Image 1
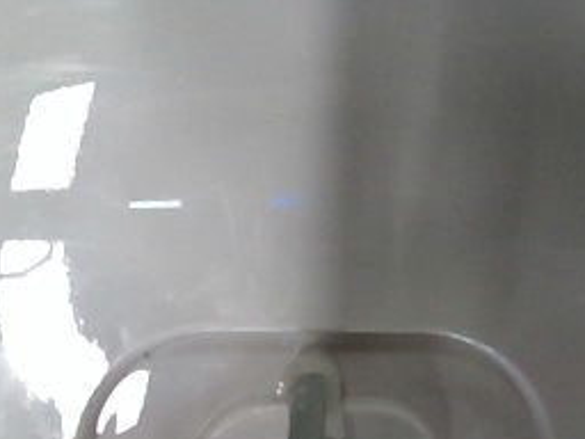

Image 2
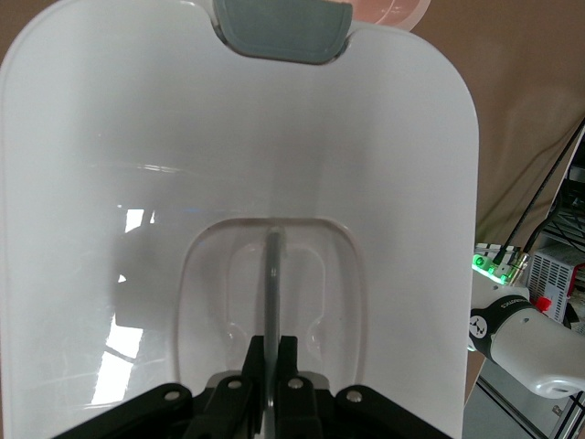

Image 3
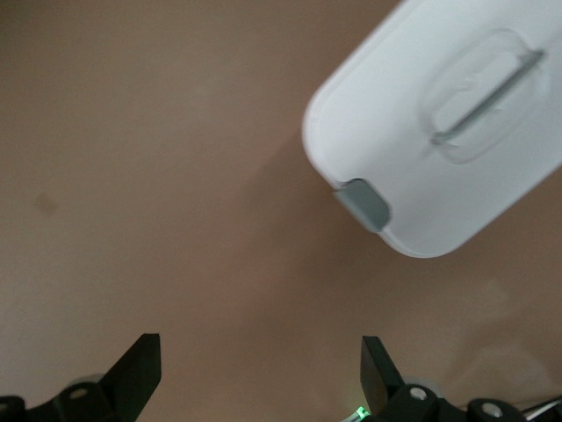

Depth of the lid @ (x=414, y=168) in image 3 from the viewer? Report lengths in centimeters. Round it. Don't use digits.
thirty-six centimetres
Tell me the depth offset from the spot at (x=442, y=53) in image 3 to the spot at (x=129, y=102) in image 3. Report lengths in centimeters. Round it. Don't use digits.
fourteen centimetres
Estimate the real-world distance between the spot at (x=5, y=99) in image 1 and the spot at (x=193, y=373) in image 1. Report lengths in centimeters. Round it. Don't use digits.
six centimetres
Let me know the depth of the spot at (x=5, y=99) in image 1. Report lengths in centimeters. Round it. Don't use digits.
eighteen centimetres
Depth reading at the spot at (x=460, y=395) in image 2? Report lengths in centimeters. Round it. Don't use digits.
twenty centimetres
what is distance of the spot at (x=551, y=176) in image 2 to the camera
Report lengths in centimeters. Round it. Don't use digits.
seventy-two centimetres
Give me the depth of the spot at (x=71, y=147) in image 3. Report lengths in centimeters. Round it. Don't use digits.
forty-eight centimetres
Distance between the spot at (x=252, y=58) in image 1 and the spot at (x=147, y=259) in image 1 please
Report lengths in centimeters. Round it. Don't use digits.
four centimetres
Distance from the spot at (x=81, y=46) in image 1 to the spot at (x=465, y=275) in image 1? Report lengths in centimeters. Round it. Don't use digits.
nine centimetres
